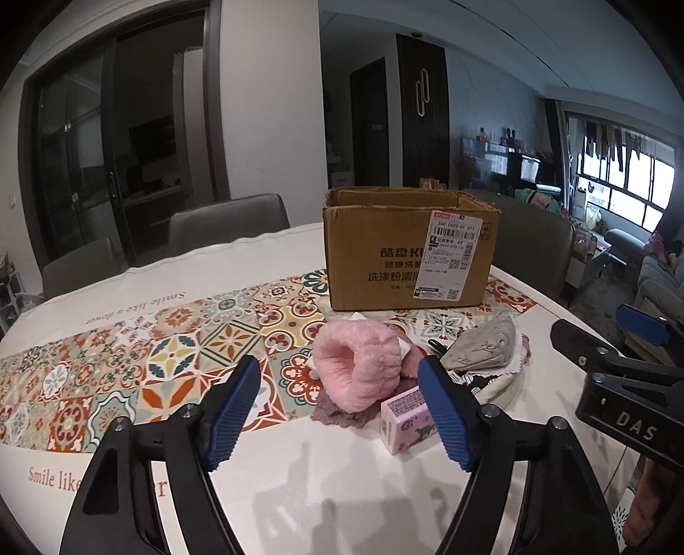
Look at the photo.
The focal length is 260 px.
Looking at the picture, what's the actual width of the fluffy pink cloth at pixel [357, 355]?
7.4 cm
